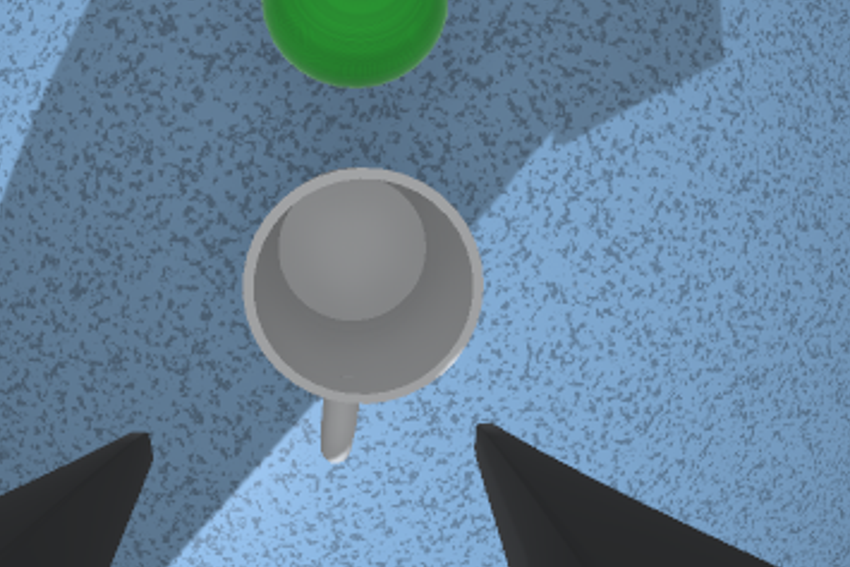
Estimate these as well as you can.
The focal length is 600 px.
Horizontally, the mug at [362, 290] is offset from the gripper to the right.
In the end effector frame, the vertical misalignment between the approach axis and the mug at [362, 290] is 0.9 cm up.
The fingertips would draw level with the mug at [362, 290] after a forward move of 12.5 cm.
